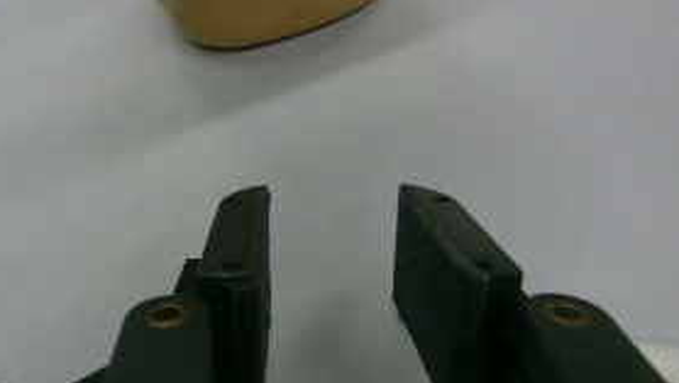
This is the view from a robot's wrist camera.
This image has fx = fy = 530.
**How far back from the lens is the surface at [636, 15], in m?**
The surface at [636, 15] sits about 0.179 m away.

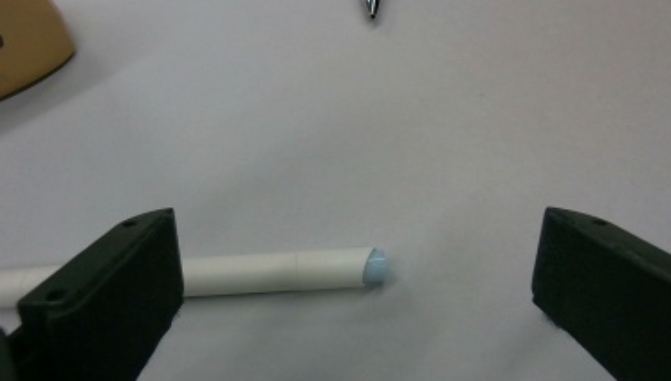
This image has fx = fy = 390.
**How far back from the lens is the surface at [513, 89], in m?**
The surface at [513, 89] sits about 0.175 m away.

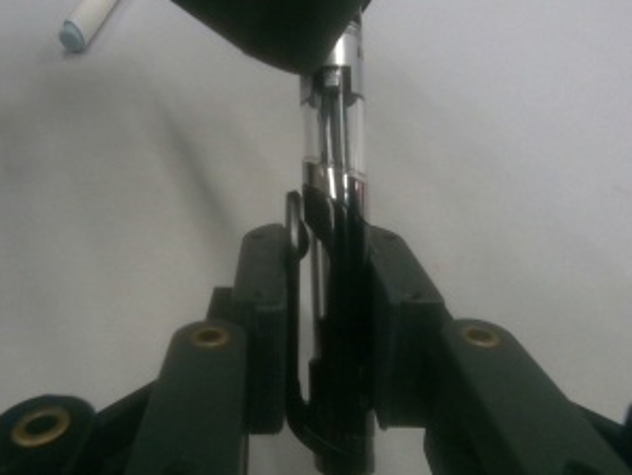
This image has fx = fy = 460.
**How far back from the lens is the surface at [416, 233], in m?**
The surface at [416, 233] sits about 0.156 m away.

